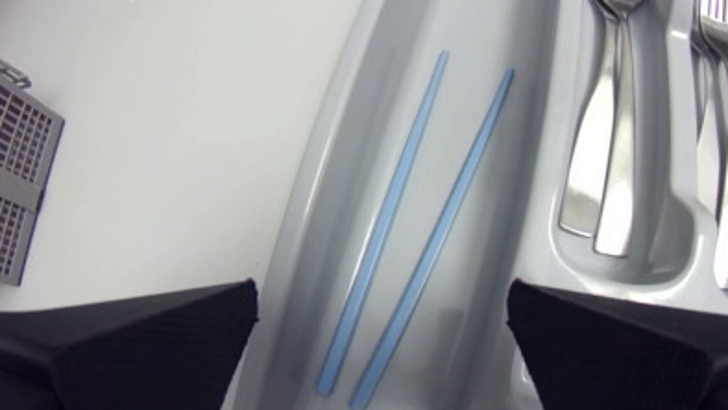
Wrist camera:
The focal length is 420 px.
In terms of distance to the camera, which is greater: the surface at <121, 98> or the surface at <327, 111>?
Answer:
The surface at <121, 98>
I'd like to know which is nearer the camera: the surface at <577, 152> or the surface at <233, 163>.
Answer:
The surface at <577, 152>
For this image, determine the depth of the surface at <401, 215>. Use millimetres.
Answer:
190 millimeters
